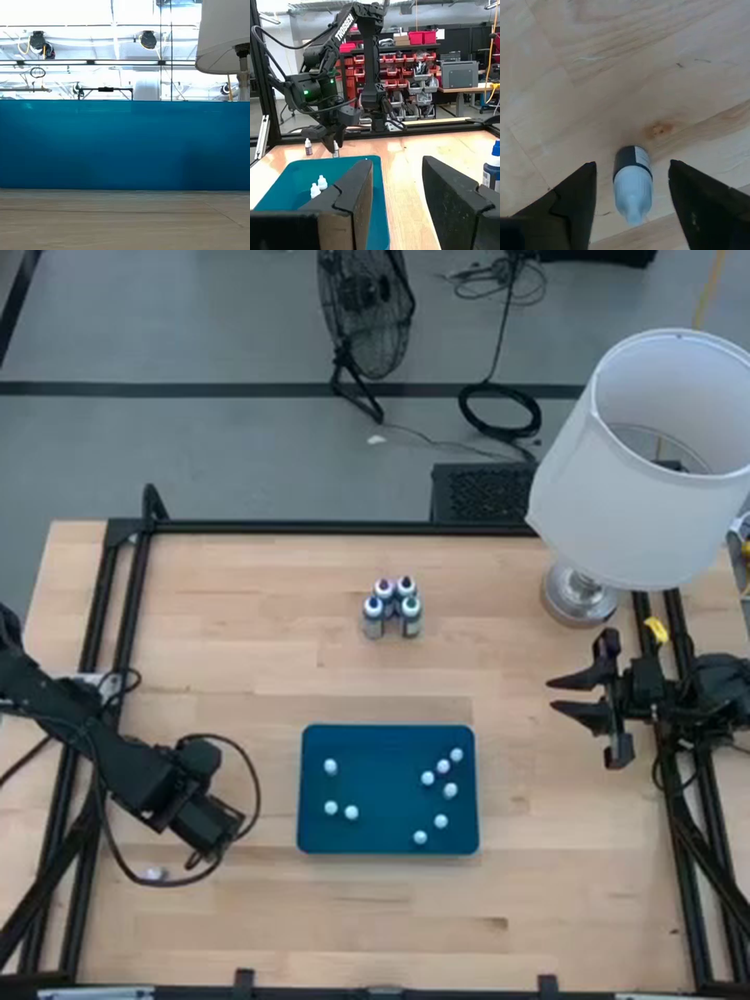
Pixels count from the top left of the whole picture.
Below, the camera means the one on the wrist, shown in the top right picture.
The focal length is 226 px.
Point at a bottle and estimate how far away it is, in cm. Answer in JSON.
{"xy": [632, 173], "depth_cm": 9.7}
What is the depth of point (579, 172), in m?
0.091
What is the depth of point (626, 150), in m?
0.118
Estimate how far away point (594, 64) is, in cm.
10.9
